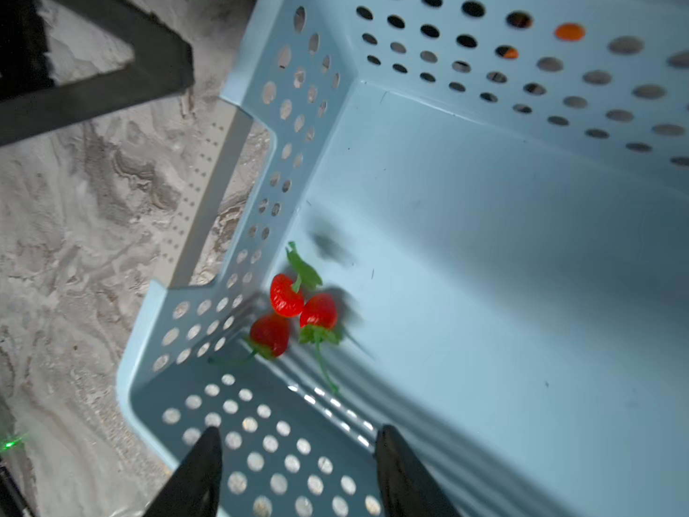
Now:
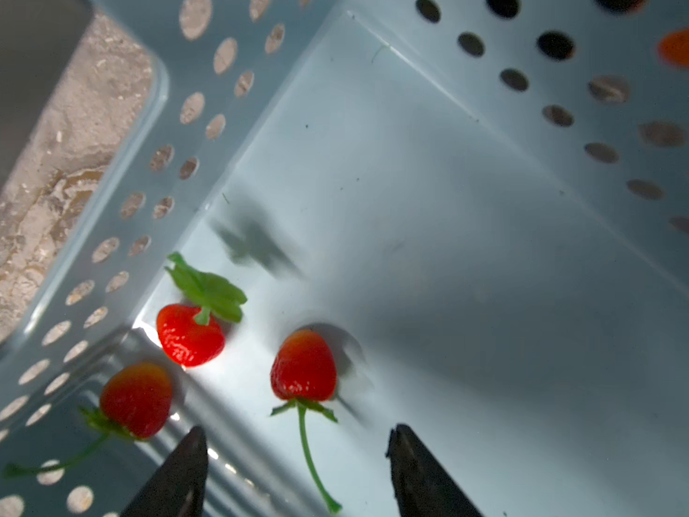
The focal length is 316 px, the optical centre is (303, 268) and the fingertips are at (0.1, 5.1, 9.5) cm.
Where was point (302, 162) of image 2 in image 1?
[349, 172]
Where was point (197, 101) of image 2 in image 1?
[288, 147]
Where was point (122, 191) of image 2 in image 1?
[259, 198]
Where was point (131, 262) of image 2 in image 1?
[262, 244]
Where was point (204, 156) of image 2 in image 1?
[294, 177]
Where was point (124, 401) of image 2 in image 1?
[264, 330]
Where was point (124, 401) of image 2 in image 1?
[264, 331]
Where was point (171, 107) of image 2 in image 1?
[278, 152]
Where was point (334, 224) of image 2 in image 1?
[373, 205]
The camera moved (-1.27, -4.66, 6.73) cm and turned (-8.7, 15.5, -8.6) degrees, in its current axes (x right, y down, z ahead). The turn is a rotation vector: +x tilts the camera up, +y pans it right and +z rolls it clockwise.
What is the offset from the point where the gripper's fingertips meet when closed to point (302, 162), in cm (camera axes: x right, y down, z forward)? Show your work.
Same point in image 1: (349, 172)
Lens distortion: small, but non-square pixels can throw off triangulation
Depth ≈ 11.7 cm
Right of the camera ≈ -0.1 cm
Down from the camera ≈ -3.6 cm
From the fingertips = (right, down, depth) - fingertips = (-0.1, -3.6, 11.7) - (0.1, 5.1, 9.5) = (-0.2, -8.7, 2.2) cm
Would closing now pinch that exact spot? no
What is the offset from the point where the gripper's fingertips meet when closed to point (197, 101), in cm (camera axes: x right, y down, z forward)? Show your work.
Same point in image 1: (288, 147)
Lens distortion: small, but non-square pixels can throw off triangulation
Depth ≈ 8.4 cm
Right of the camera ≈ -2.8 cm
Down from the camera ≈ -4.1 cm
From the fingertips = (right, down, depth) - fingertips = (-2.8, -4.1, 8.4) - (0.1, 5.1, 9.5) = (-2.9, -9.2, -1.1) cm
Would closing now pinch that exact spot? no
